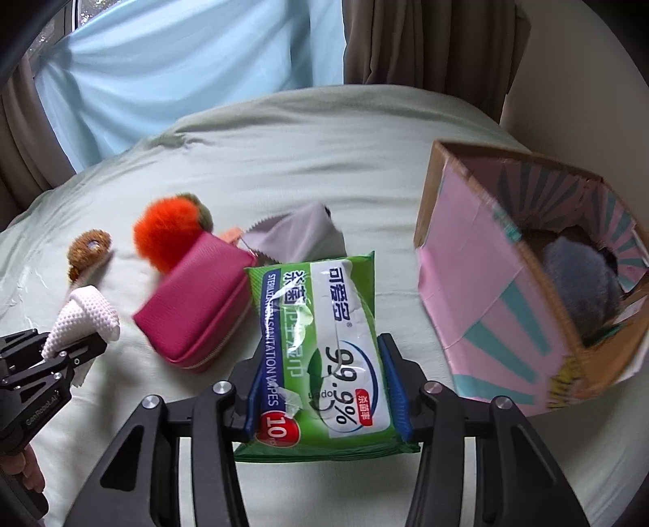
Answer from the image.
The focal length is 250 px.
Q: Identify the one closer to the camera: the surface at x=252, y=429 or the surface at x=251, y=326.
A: the surface at x=252, y=429
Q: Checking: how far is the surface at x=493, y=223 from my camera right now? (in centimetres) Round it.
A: approx. 10 centimetres
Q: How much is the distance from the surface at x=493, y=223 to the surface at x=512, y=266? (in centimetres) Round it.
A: approx. 2 centimetres
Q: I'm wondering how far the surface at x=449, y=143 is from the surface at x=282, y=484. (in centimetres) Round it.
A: approx. 25 centimetres
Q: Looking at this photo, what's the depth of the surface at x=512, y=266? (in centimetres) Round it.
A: approx. 9 centimetres
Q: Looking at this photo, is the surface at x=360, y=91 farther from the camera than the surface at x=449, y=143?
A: yep
